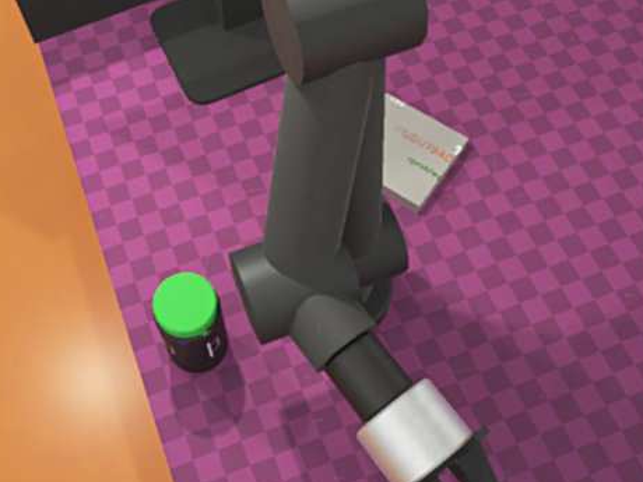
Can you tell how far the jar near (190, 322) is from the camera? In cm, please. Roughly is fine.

approximately 71cm

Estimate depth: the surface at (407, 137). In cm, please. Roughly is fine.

approximately 93cm

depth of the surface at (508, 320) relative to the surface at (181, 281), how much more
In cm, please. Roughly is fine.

approximately 14cm

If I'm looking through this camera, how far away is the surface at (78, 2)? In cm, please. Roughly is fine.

approximately 82cm

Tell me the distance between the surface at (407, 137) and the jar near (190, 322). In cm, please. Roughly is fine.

approximately 36cm

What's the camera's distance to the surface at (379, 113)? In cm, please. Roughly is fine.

approximately 59cm

